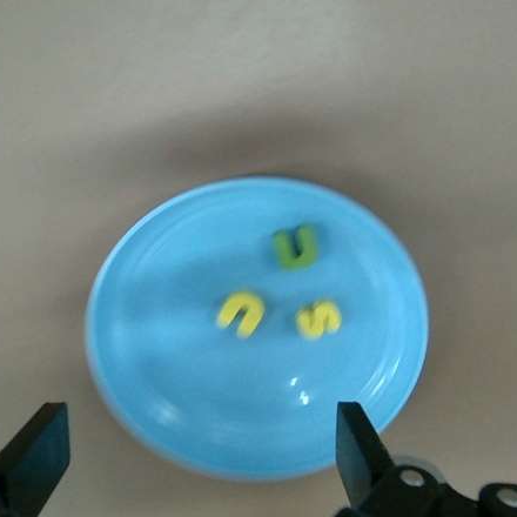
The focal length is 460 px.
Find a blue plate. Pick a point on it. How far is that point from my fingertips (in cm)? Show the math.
Where the fingertips would meet: pixel (204, 412), depth ≈ 16.4 cm
Blue plate: pixel (230, 405), depth ≈ 29.7 cm
Forward = object depth − fingertip depth = 29.7 − 16.4 = 13.3 cm
Right of the fingertips ≈ 0.9 cm
Down from the fingertips ≈ 4.6 cm
Total distance = √(forward² + right² + down²) = √(13.3² + 0.9² + 4.6²) = 14.1 cm
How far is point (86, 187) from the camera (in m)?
0.263
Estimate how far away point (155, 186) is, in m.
0.262
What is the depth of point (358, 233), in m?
0.250
